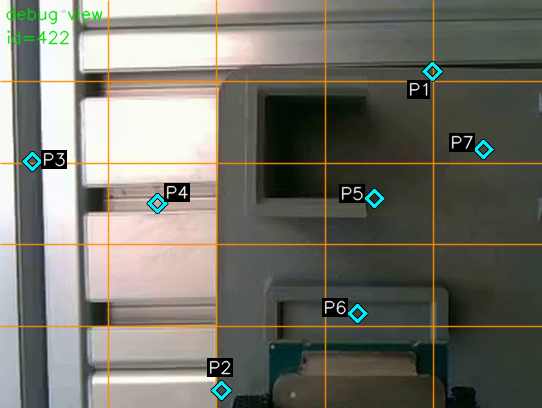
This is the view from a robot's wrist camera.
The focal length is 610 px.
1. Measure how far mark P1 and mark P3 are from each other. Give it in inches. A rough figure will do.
6 inches
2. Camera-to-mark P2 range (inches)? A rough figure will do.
8 inches
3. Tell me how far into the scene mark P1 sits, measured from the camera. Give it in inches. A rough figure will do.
8 inches
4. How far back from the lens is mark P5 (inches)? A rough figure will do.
8 inches
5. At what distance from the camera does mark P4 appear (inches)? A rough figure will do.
9 inches
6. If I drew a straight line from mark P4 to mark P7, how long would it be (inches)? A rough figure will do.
4 inches
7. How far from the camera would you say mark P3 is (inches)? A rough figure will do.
9 inches
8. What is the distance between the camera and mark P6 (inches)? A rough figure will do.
8 inches
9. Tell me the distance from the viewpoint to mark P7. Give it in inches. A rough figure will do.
8 inches
